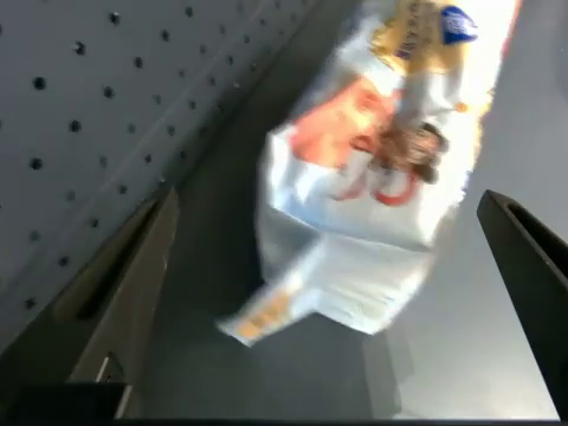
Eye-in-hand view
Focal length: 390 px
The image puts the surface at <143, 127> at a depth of 25.1 centimeters.
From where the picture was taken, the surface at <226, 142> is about 30.4 centimeters away.
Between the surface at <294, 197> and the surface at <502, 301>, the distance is 13.9 centimeters.
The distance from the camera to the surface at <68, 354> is 7.2 centimeters.
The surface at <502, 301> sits 19.8 centimeters from the camera.
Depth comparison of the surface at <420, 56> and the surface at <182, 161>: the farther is the surface at <182, 161>.
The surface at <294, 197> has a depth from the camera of 13.2 centimeters.
